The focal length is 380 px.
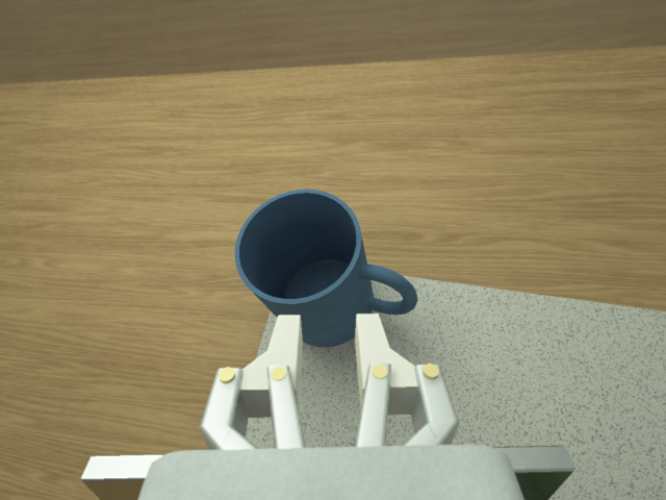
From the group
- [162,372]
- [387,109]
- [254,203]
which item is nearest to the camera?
[162,372]

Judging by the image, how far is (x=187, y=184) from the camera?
42.1 centimetres

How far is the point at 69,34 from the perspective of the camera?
2224mm

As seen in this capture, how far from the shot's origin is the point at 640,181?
0.33m

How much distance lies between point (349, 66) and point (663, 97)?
1.073ft

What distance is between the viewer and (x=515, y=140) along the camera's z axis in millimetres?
376

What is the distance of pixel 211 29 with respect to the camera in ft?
6.57

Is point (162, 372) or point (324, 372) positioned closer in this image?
point (324, 372)

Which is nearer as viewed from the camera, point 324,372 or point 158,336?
point 324,372

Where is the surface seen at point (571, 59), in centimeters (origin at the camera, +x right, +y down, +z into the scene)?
(25.9, -20.6, 41.3)

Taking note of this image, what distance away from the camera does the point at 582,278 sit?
303 mm

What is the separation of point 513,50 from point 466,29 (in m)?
0.24

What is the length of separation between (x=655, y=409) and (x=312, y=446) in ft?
0.77

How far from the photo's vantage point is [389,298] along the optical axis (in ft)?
1.05

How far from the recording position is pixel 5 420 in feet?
1.08

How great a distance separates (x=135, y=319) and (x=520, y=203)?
1.209ft

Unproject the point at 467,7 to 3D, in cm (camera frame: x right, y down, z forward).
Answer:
(61.6, -110.6, 173.7)
